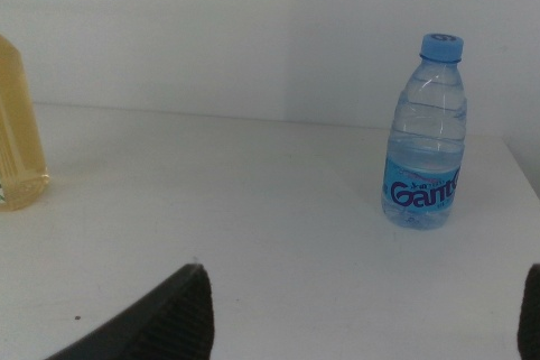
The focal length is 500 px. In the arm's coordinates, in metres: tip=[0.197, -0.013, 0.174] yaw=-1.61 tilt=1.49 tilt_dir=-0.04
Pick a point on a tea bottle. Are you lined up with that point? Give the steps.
Tea bottle: pixel (7, 123)
Spot straight below the gripper: below the picture
Gap right in the picture: about -0.262 m
Gap up in the picture: about 0.275 m
Picture right, in the arm's axes = (cos(yaw), sin(yaw)) = (cos(-1.61), sin(-1.61)) = (-0.039, -0.999)
Picture up, in the arm's axes = (-sin(yaw), cos(yaw)) = (0.999, -0.039)
Move = gap right * picture right + gap up * picture up = -0.262 * (-0.039, -0.999) + 0.275 * (0.999, -0.039) = (0.285, 0.251) m
Goal = tip + move = (0.197, -0.013) + (0.285, 0.251) = (0.482, 0.238) m
Length of the move = sqrt(0.285^2 + 0.251^2) = 0.380 m
Lined up (within 0.02 m)? 0.380 >= 0.02, so no
